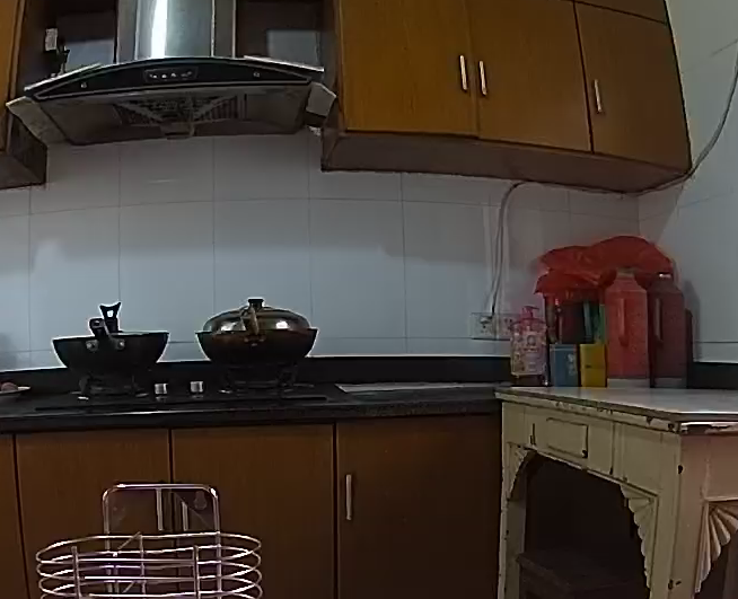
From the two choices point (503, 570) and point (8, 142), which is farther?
point (8, 142)

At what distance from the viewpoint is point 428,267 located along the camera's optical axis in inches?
84.96

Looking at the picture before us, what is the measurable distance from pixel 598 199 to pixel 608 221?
0.08 meters

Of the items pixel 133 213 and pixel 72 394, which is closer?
pixel 72 394

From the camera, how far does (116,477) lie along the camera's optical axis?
141.6cm

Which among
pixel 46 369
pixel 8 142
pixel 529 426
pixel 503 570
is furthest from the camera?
pixel 46 369

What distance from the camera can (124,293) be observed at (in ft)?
6.52

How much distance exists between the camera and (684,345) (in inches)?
75.46

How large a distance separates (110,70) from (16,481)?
3.359ft

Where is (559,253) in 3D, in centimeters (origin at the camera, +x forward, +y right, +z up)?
(217.7, 60.5, 16.7)

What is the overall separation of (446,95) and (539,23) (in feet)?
1.37

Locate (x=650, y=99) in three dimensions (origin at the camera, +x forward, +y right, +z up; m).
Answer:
(1.968, 0.859, 0.654)

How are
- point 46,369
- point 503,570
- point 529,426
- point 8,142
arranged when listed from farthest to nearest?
point 46,369 → point 8,142 → point 503,570 → point 529,426

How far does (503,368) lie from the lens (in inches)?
84.86

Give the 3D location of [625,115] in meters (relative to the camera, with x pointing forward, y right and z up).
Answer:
(1.944, 0.762, 0.583)

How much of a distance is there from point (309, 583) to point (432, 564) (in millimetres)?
294

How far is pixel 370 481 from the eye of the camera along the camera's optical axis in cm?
151.6

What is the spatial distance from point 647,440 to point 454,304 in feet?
4.21

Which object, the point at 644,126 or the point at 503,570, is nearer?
the point at 503,570

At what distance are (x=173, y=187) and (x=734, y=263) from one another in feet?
5.39

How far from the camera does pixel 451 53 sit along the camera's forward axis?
6.077 ft

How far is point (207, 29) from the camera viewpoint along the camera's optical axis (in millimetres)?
1808

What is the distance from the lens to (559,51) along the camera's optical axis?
192.2 cm
